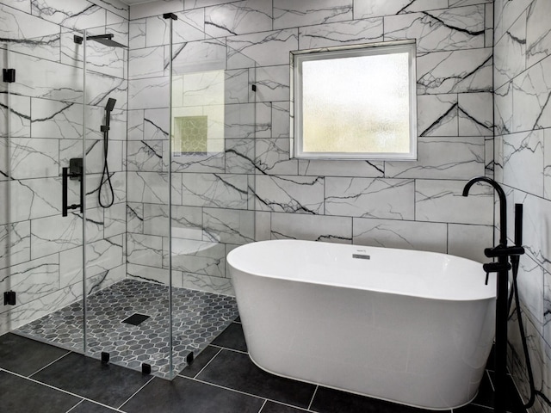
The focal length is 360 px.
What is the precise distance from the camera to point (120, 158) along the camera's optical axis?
237 cm

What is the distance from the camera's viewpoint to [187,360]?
226 cm

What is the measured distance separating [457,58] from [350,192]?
1219 mm

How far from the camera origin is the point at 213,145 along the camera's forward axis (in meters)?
2.58

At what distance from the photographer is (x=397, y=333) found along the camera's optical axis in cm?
178

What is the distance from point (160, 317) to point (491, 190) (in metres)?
2.45

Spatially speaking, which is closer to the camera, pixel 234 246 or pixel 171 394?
pixel 171 394

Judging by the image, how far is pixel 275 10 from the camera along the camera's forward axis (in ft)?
9.91

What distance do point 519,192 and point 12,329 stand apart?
3.46 metres

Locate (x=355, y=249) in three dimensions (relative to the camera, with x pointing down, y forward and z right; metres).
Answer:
(0.32, 2.72, 0.60)

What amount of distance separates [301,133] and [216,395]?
212 cm

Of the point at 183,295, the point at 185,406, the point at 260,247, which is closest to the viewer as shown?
the point at 185,406

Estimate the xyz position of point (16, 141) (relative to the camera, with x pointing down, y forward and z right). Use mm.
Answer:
(-458, 2541, -1825)

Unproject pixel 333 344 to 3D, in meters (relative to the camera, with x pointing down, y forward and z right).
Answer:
(0.74, 1.93, 0.31)

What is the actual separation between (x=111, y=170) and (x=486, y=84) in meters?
2.64

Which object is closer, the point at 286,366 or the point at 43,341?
the point at 286,366

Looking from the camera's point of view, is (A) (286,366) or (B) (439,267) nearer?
(A) (286,366)

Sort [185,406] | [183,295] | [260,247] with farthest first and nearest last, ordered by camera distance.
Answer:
[260,247] > [183,295] > [185,406]

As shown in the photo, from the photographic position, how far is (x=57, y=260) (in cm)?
259

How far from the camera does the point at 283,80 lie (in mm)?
3029

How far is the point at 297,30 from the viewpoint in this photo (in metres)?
2.96

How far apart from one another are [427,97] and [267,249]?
165 centimetres

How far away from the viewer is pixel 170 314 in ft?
7.32
